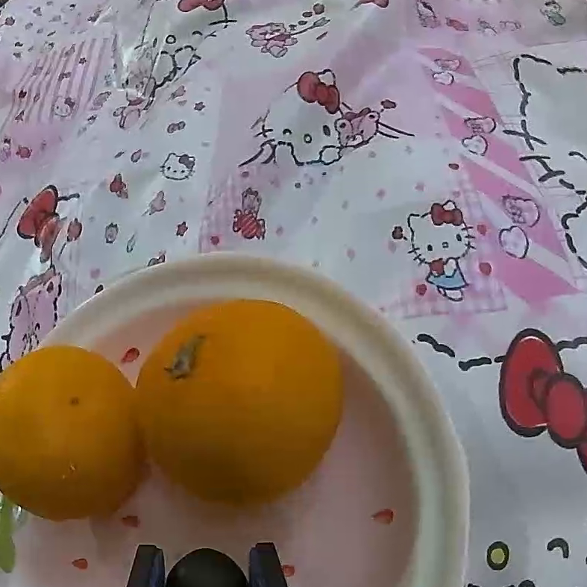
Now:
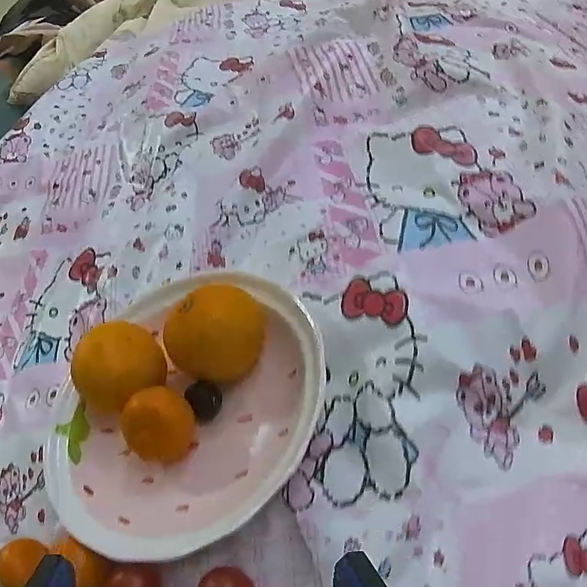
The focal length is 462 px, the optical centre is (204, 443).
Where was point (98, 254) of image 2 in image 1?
[61, 196]
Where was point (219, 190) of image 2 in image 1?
[261, 102]
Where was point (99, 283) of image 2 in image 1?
[55, 247]
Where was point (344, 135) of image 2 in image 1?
[467, 47]
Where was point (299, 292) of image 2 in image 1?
[412, 328]
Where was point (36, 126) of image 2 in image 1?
[9, 21]
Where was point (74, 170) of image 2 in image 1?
[48, 72]
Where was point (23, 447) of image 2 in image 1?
out of view
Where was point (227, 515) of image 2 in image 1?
out of view
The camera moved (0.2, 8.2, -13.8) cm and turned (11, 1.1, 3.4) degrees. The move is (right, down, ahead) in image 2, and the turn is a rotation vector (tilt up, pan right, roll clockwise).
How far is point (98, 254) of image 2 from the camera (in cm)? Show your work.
Same point in image 1: (61, 196)
Lens distortion: too large to triangulate
Depth by eye ≈ 39.8 cm
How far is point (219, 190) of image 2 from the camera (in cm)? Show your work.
Same point in image 1: (261, 102)
Lens distortion: too large to triangulate
Depth by eye ≈ 34.3 cm
